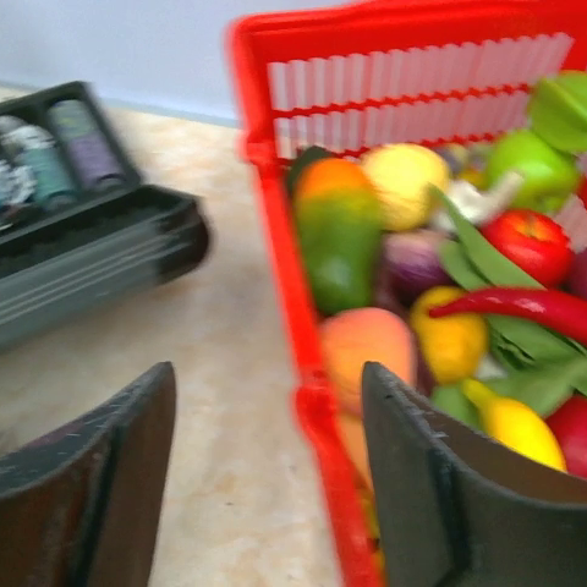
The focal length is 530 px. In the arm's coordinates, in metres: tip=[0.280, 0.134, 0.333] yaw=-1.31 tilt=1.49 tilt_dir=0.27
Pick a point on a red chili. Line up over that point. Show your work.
Red chili: at (569, 314)
Going straight down, the gripper lands at: (275, 564)
Offset right in the image ≈ 0.196 m
Offset up in the image ≈ 0.126 m
Image right, in the arm's axes = (cos(yaw), sin(yaw)) = (cos(-1.31), sin(-1.31)) = (0.258, -0.966)
Image up, in the arm's axes = (-sin(yaw), cos(yaw)) = (0.966, 0.258)
Move = offset right × image right + offset up × image up = 0.196 × (0.258, -0.966) + 0.126 × (0.966, 0.258) = (0.172, -0.157) m
New position = tip + move = (0.280, 0.134) + (0.172, -0.157) = (0.452, -0.023) m
Distance to move = √(0.172² + (-0.157)²) = 0.233 m
Already lined up (within 0.02 m)? 0.233 ≥ 0.02, so no
